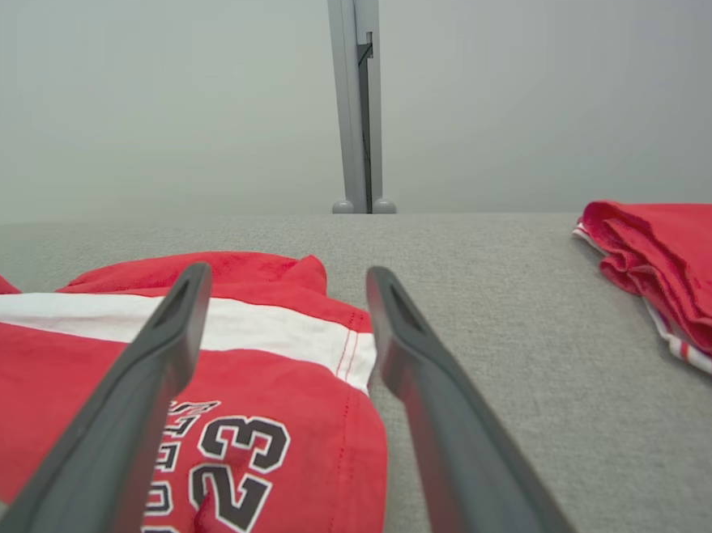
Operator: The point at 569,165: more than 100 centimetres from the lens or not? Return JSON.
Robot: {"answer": false}
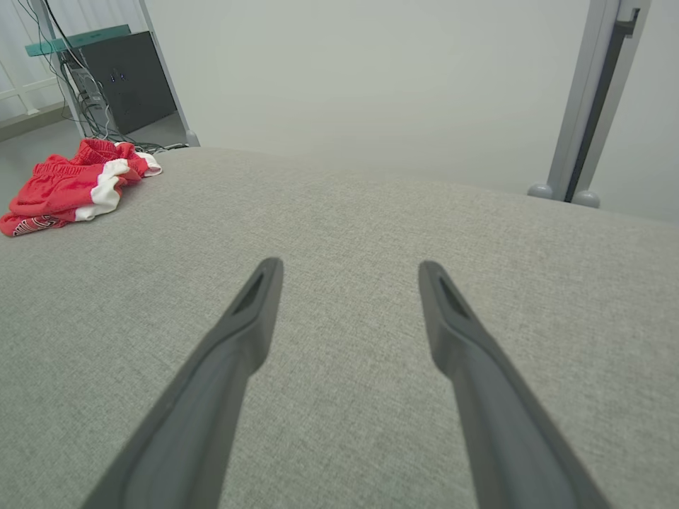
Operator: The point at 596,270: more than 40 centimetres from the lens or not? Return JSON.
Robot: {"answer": false}
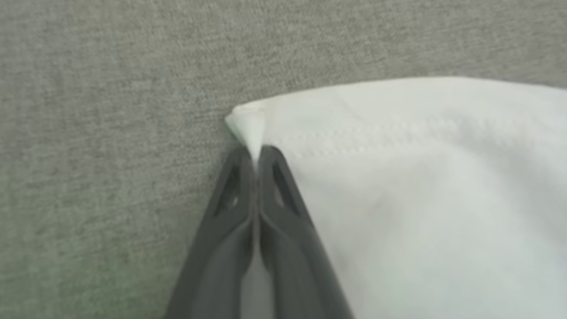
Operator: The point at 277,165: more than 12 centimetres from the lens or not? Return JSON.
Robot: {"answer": false}
